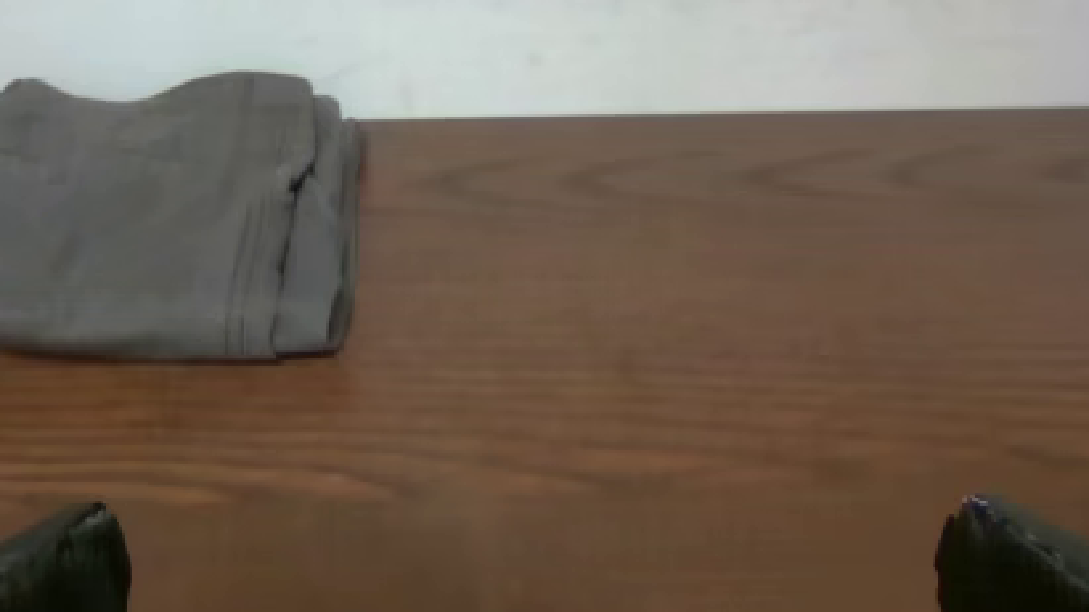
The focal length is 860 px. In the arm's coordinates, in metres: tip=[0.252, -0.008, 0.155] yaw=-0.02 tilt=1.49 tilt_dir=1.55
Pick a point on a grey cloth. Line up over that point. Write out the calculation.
Grey cloth: at (56, 223)
Going straight down, the gripper lands: below the image
Error right in the image ~ -0.234 m
Error up in the image ~ 0.300 m
Image right, in the arm's axes = (cos(yaw), sin(yaw)) = (cos(-0.02), sin(-0.02)) = (1.000, -0.020)
Image up, in the arm's axes = (-sin(yaw), cos(yaw)) = (0.020, 1.000)
Move = error right * image right + error up * image up = -0.234 * (1.000, -0.020) + 0.300 * (0.020, 1.000) = (-0.228, 0.305) m
New position = tip + move = (0.252, -0.008) + (-0.228, 0.305) = (0.024, 0.297) m
Length of the move = sqrt((-0.228)**2 + 0.305**2) = 0.381 m
Lined up before the move (within 0.02 m)? 0.381 >= 0.02, so no
